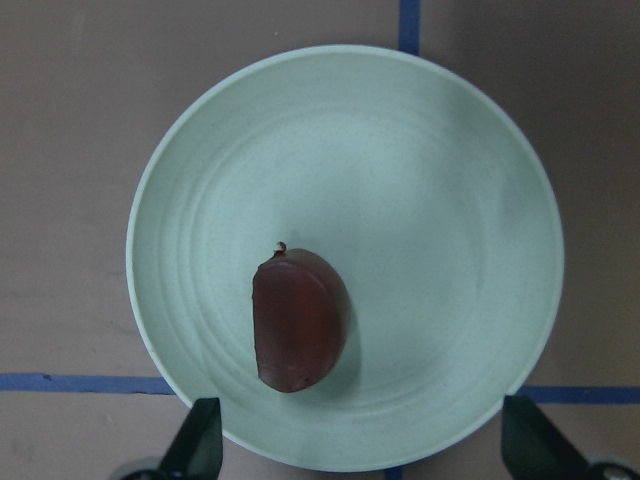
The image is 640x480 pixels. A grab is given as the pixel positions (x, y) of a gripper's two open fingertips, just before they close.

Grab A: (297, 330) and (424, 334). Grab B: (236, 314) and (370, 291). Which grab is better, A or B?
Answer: B

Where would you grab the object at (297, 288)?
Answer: [[241, 304], [368, 306]]

